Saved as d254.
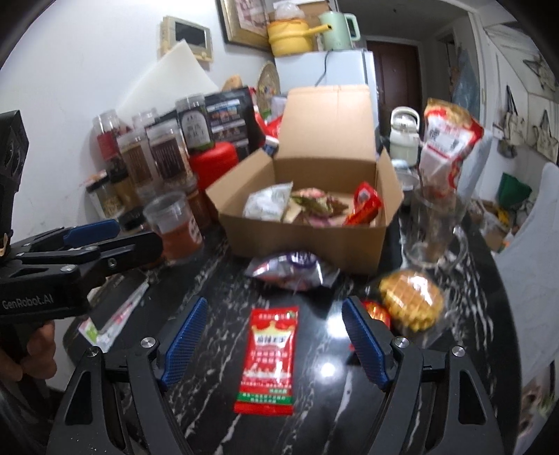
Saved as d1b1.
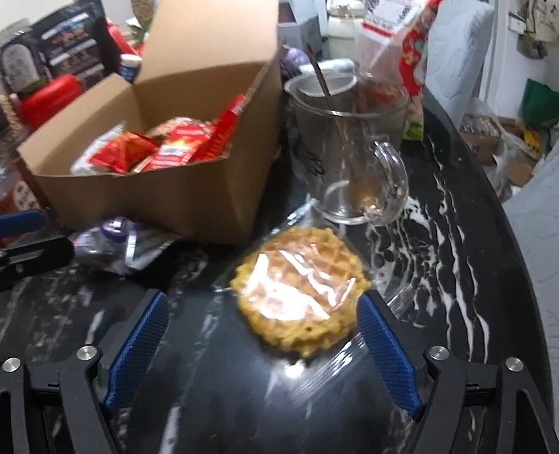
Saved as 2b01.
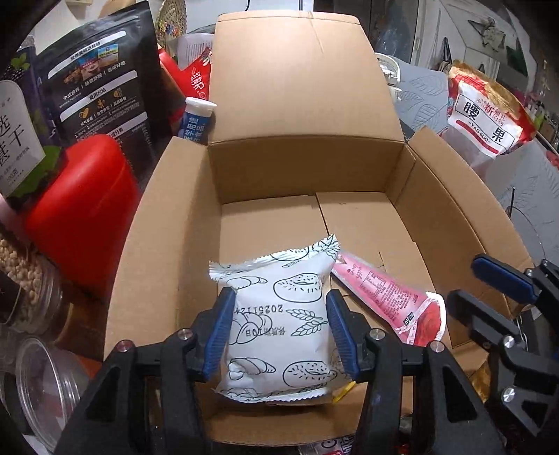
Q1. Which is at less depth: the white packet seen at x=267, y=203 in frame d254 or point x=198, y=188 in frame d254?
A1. The white packet seen at x=267, y=203 in frame d254.

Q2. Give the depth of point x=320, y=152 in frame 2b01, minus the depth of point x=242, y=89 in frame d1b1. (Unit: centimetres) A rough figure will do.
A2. -15 cm.

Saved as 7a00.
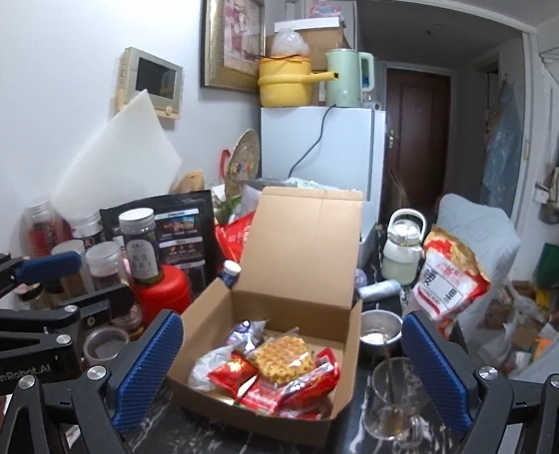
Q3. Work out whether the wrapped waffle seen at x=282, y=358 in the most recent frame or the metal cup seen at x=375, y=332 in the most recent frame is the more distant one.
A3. The metal cup.

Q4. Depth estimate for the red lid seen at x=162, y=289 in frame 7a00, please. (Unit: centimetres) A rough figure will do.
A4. 44 cm.

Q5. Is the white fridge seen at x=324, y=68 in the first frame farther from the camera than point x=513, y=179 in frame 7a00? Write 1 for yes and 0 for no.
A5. 0

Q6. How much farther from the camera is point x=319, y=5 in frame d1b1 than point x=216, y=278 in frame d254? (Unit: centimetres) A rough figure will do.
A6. 47 cm.

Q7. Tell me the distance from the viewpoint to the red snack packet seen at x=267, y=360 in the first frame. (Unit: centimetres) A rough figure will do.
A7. 21 cm.

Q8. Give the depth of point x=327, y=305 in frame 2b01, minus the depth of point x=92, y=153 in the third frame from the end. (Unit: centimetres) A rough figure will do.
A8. -17 cm.

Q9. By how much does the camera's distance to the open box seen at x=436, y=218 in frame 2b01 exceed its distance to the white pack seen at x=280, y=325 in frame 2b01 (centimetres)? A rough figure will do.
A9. 9 cm.

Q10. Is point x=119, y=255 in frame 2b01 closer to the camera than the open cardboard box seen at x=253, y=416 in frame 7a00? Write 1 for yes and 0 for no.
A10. 1

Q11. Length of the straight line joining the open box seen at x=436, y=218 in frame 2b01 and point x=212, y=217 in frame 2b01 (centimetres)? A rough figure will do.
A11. 24 cm.

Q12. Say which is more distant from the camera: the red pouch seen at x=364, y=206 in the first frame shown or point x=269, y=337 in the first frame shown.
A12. The red pouch seen at x=364, y=206 in the first frame shown.

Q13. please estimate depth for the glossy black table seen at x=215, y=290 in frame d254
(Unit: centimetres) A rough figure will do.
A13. 31 cm.

